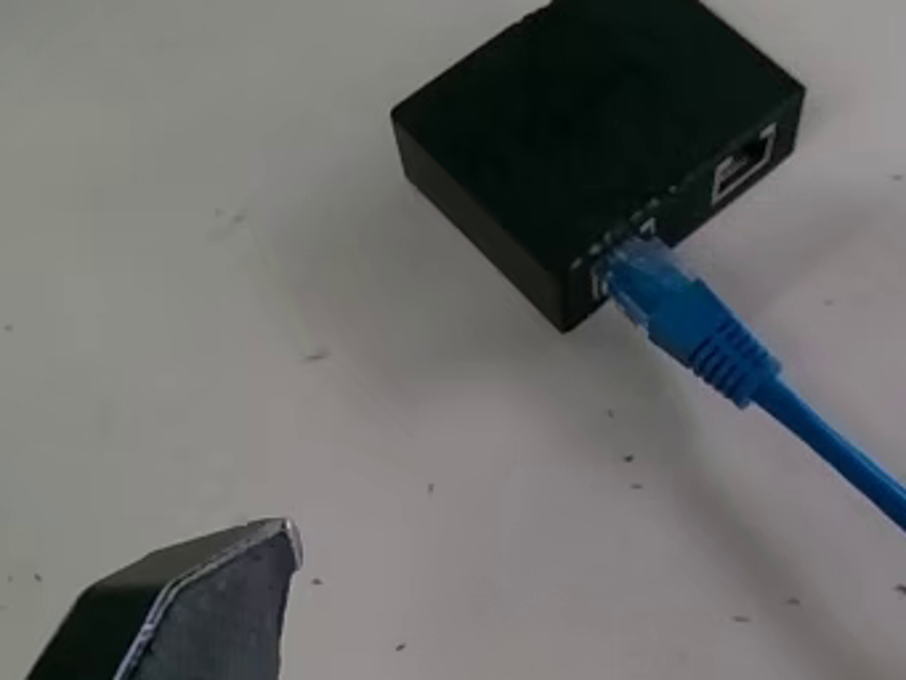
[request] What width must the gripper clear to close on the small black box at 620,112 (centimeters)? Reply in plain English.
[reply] The small black box at 620,112 measures 6 cm across.
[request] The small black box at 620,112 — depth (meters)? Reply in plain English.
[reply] The z-distance from the camera to the small black box at 620,112 is 0.18 m.
